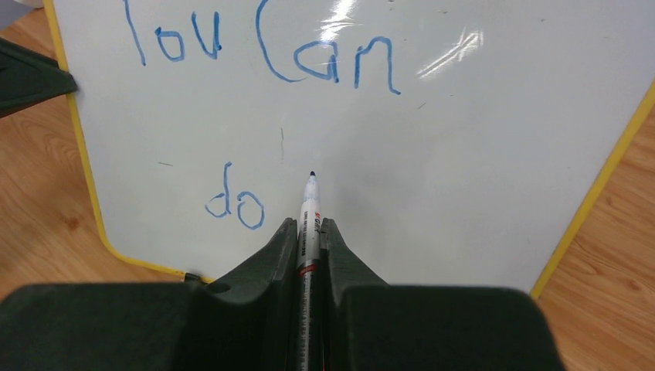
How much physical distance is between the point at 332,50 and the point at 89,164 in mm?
203

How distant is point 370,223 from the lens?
0.23 metres

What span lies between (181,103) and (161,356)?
211 mm

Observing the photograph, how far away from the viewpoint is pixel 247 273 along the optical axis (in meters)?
0.09

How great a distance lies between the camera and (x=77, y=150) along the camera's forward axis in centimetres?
39.0

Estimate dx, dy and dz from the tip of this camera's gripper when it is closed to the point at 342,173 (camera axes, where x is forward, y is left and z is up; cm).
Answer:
(6.7, -1.8, 2.6)

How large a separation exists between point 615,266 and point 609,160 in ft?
0.63

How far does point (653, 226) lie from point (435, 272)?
10.16 inches

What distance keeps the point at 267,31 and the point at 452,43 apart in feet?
0.33

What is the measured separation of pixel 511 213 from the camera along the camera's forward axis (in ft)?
0.67

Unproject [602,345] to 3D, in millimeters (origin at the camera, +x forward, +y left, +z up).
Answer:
(279, -236, -136)

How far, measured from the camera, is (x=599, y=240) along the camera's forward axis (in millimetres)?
318

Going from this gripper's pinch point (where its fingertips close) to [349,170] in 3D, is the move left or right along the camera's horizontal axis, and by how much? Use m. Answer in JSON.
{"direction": "right", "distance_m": 0.022}

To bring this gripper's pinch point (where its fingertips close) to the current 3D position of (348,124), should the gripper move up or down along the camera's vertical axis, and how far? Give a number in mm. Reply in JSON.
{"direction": "up", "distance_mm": 55}

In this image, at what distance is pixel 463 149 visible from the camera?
0.635 ft

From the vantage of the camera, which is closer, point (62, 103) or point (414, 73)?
point (414, 73)

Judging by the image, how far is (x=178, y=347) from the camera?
35mm

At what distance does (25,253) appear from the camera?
335mm

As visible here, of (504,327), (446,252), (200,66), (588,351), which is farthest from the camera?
(588,351)

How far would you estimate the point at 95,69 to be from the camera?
0.707ft

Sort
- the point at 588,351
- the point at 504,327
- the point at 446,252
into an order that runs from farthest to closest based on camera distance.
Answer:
the point at 588,351, the point at 446,252, the point at 504,327

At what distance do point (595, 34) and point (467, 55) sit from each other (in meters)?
0.06

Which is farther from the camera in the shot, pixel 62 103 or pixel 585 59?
pixel 62 103

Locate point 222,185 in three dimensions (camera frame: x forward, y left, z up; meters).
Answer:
(0.238, 0.074, -0.001)

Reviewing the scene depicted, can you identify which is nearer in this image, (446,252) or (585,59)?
(585,59)

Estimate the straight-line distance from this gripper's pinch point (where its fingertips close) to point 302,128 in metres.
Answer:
0.08

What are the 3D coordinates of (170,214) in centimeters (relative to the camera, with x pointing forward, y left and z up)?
(25.8, 12.0, -2.4)
